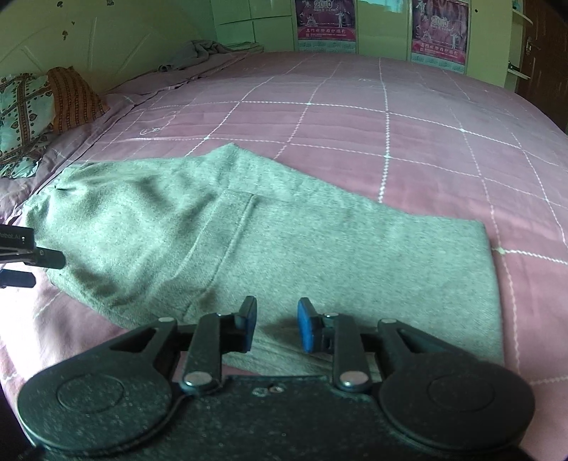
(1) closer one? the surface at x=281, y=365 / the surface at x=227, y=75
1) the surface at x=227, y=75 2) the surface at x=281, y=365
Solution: 2
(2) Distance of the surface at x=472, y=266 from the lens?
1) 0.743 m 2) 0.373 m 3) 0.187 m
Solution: 3
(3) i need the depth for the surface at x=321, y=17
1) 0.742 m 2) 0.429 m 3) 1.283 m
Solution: 3
